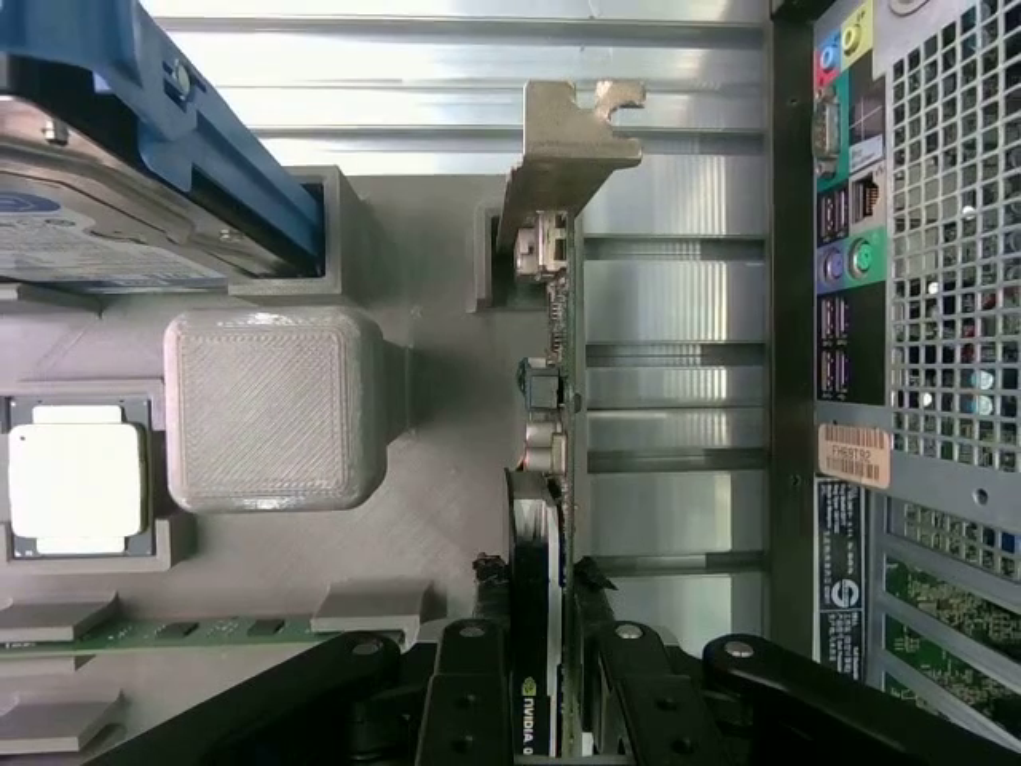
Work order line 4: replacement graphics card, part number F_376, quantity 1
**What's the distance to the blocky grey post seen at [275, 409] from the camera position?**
85 mm

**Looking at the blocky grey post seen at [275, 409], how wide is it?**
30 mm

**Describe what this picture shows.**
A black gripper holds a graphics card upright between a grey fixture holding computer parts and the back of an open-grilled computer case, with ridged metal underneath.

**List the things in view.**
Graphics card, black gripper, hard drive in a bracket, processor, grey block, green memory stick, computer case, ridged metal surface

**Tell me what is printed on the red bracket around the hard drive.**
The bracket around the hard drive is blue, not red, and I can't see any clear printing on it.

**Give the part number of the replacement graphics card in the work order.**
F_376

